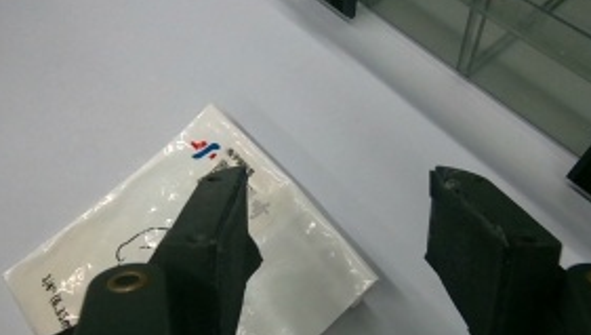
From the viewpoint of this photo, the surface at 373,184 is one hundred forty-two millimetres away.
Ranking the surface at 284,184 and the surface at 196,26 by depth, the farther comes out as the surface at 196,26.
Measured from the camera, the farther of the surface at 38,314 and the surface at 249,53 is the surface at 249,53.
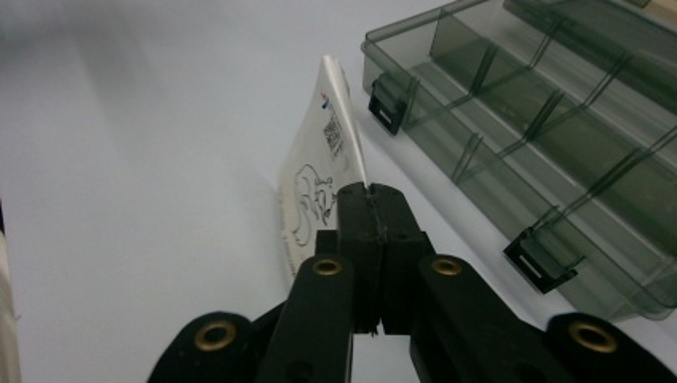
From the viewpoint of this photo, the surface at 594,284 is one hundred forty-five millimetres away.
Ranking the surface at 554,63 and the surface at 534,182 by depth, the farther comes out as the surface at 554,63.
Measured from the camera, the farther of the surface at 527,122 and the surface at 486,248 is the surface at 527,122.
